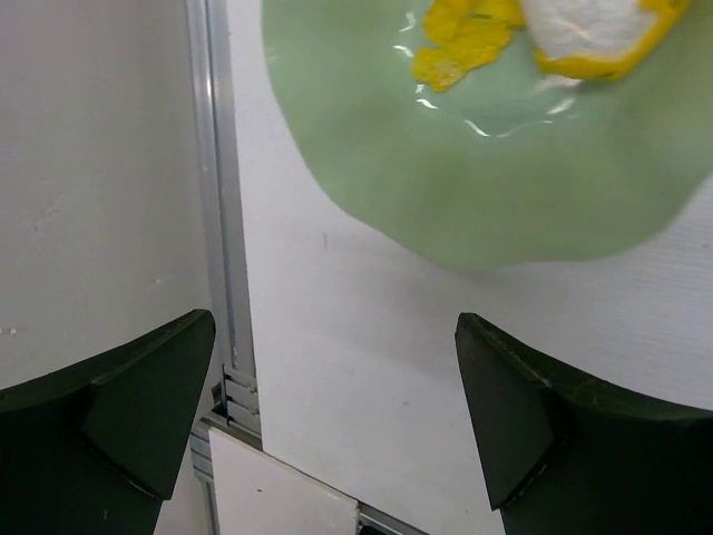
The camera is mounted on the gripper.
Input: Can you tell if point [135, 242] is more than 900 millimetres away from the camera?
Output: no
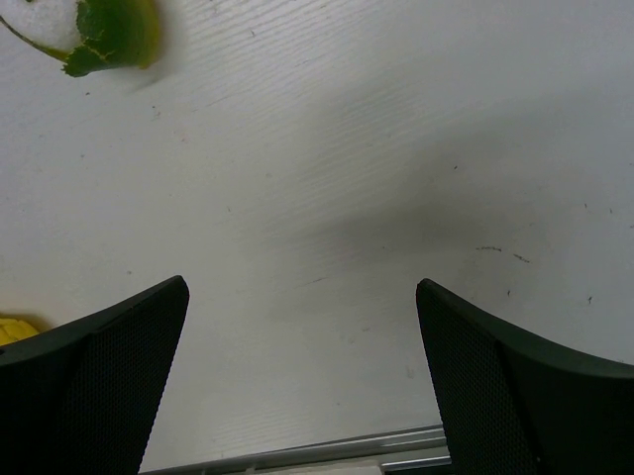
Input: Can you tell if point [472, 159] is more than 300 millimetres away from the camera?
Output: no
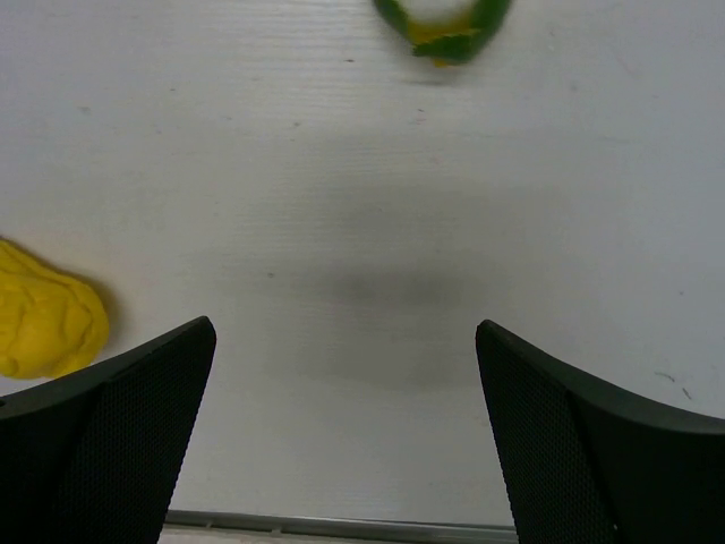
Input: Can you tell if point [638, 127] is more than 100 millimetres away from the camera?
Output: yes
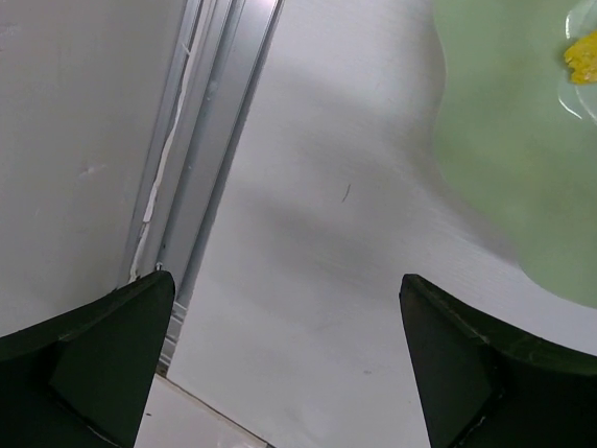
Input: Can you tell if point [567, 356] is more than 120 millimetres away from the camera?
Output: no
